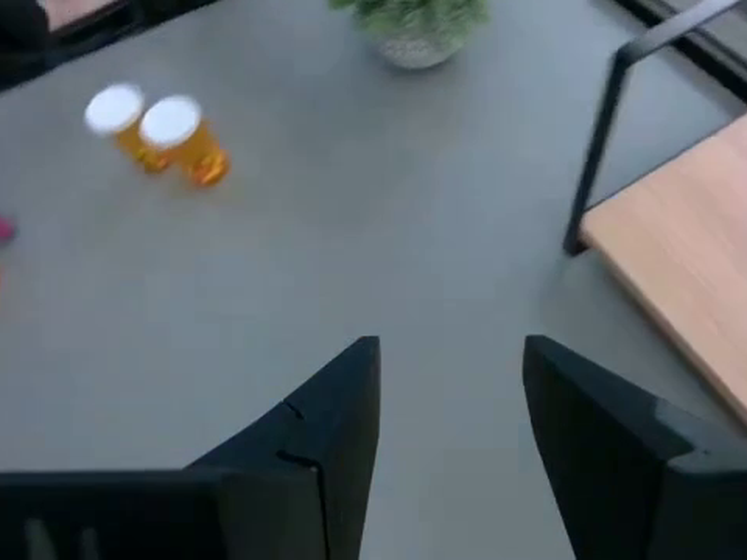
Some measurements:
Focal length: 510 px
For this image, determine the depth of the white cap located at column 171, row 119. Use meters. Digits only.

0.398

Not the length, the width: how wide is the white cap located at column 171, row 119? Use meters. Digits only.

0.048

